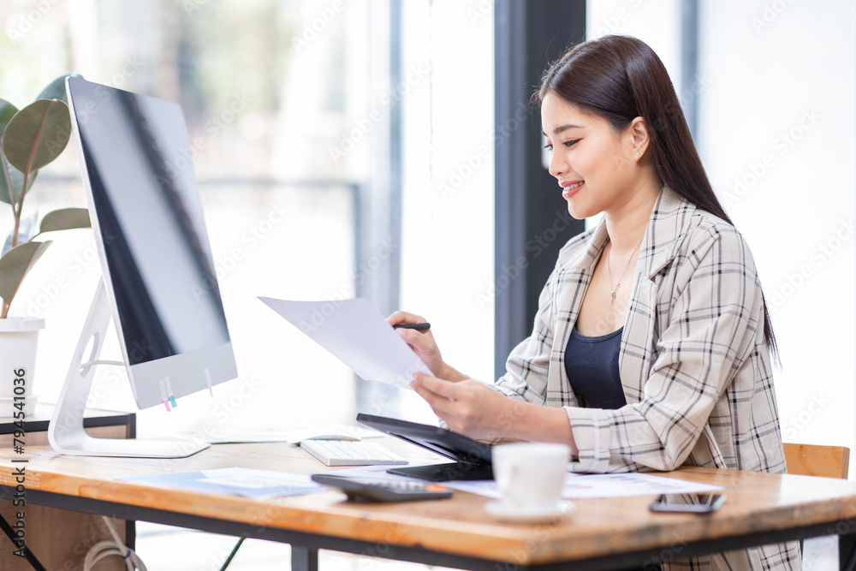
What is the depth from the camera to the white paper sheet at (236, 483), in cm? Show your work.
Edges: (123, 478), (325, 489)
Real size across the view ≈ 27.1 cm
Size in the image = √((325 − 123)² + (489 − 478)²) = 202 px
Focal length ≈ 2440 px
Depth = focal length × real size / size in the image = 2440 × 27.1 / 202 = 327.3 cm
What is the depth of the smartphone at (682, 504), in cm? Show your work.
Edges: (650, 504), (723, 502)
Real size across the view ≈ 9.3 cm
Size in the image = √((723 − 650)² + (504 − 502)²) = 73 px
Depth = focal length × real size / size in the image = 2440 × 9.3 / 73 = 310.8 cm
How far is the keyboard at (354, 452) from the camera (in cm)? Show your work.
Edges: (300, 442), (407, 463)
Real size across the view ≈ 15.9 cm
Size in the image = √((407 − 300)² + (463 − 442)²) = 109 px
Depth = focal length × real size / size in the image = 2440 × 15.9 / 109 = 355.9 cm
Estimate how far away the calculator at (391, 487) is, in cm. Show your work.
Edges: (313, 481), (453, 492)
Real size across the view ≈ 17.9 cm
Size in the image = √((453 − 313)² + (492 − 481)²) = 140 px
Depth = focal length × real size / size in the image = 2440 × 17.9 / 140 = 312.0 cm
